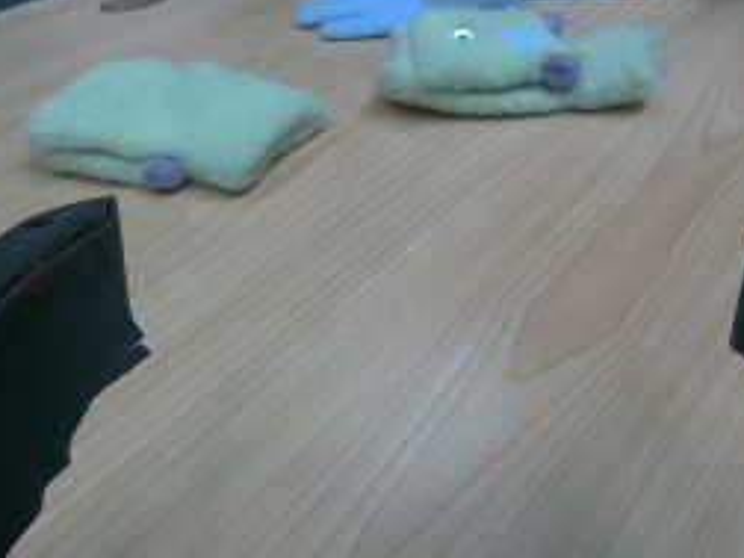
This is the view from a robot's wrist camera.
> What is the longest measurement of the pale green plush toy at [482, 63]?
11.0 cm end to end.
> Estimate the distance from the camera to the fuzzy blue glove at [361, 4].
Looks like 37.2 cm.
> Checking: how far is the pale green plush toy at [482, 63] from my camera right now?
It's 26.0 cm away.
